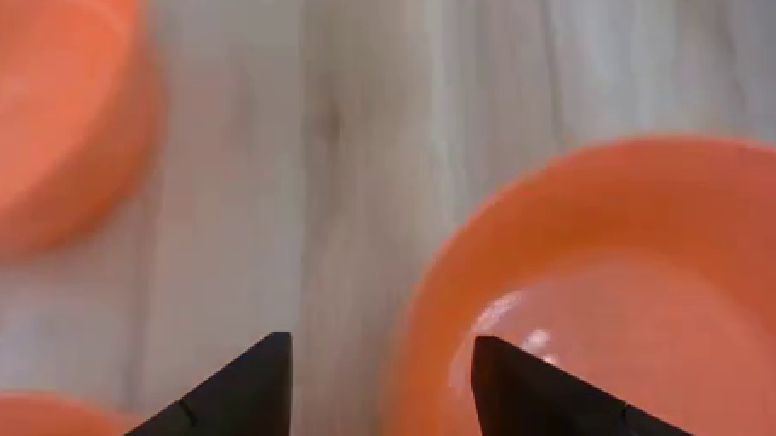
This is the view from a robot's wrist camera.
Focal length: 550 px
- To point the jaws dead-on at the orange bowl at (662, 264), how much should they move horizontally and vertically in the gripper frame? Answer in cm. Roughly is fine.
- Jog 8 cm right and 0 cm up.
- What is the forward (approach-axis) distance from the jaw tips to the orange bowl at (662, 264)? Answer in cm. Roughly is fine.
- Still 4 cm.
